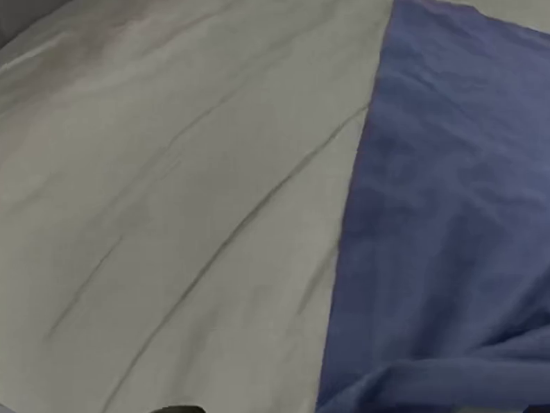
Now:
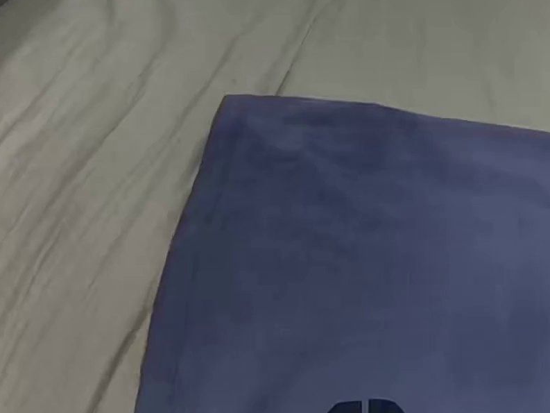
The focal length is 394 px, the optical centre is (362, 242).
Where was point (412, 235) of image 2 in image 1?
[530, 105]
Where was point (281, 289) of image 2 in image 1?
[457, 110]
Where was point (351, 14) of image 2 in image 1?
[469, 5]
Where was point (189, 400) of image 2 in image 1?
[401, 149]
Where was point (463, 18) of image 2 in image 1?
[542, 22]
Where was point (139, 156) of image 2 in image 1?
[341, 40]
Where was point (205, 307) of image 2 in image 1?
[408, 108]
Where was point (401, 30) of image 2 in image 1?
[504, 19]
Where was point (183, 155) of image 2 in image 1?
[375, 44]
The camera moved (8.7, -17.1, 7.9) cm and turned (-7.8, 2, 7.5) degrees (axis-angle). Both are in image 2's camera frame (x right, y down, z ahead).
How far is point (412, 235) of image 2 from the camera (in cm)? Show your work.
In image 1: (530, 105)
Lens distortion: too large to triangulate
Depth ≈ 21.1 cm
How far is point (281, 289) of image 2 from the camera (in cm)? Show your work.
In image 1: (457, 110)
Lens distortion: too large to triangulate
Depth ≈ 19.3 cm
